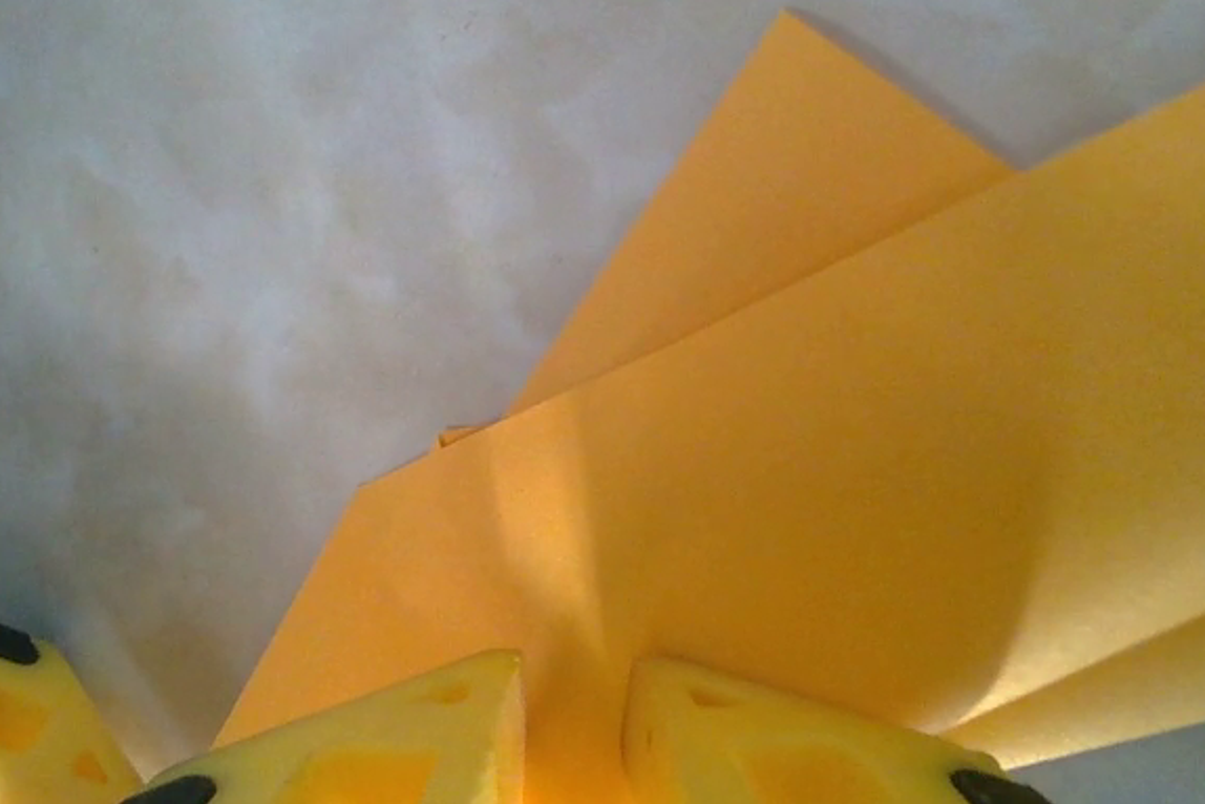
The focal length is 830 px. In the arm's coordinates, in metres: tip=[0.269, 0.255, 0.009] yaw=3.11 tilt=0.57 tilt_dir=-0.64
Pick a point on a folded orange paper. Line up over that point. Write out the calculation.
Folded orange paper: pixel (826, 456)
Going straight down, the gripper lands at: (605, 687)
Gap right in the image ≈ 0.024 m
Gap up in the image ≈ 0.030 m
Image right, in the arm's axes = (cos(yaw), sin(yaw)) = (cos(3.11), sin(3.11)) = (-1.000, 0.032)
Image up, in the arm's axes = (-sin(yaw), cos(yaw)) = (-0.032, -1.000)
Move = gap right × image right + gap up × image up = 0.024 × (-1.000, 0.032) + 0.030 × (-0.032, -1.000) = (-0.025, -0.029) m
New position = tip + move = (0.269, 0.255) + (-0.025, -0.029) = (0.244, 0.226) m
Distance to move = √((-0.025)² + (-0.029)²) = 0.038 m
Lined up before the move (within 0.02 m)? 0.038 ≥ 0.02, so no
